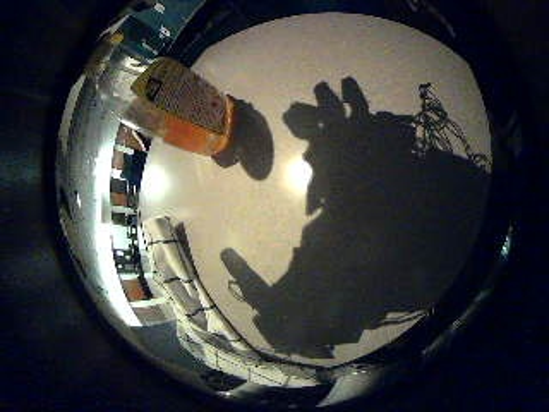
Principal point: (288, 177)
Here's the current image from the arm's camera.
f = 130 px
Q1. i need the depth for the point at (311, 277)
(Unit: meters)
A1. It's roughly 0.07 meters from the lens.

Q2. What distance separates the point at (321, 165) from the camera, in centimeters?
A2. I'd estimate 8 centimeters.

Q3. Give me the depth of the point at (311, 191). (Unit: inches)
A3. The depth is 3 inches.

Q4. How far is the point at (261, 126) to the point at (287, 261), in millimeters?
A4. Approximately 111 millimeters.

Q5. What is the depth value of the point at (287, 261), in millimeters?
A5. Somewhere near 79 millimeters.

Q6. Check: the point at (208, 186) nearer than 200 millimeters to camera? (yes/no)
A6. Yes.

